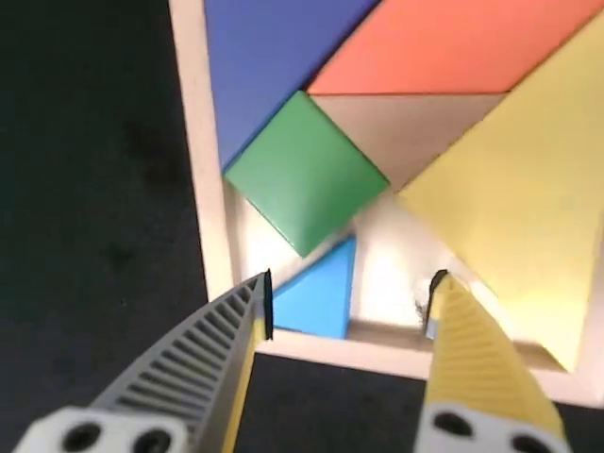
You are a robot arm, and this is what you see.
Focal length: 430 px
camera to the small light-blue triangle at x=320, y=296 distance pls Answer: Around 14.0 centimeters
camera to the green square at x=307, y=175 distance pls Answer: Around 13.0 centimeters
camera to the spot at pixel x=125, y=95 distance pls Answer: Around 14.2 centimeters
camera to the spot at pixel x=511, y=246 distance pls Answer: Around 11.9 centimeters
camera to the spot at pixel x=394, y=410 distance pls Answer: Around 14.8 centimeters
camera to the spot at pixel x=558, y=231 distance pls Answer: Around 11.4 centimeters
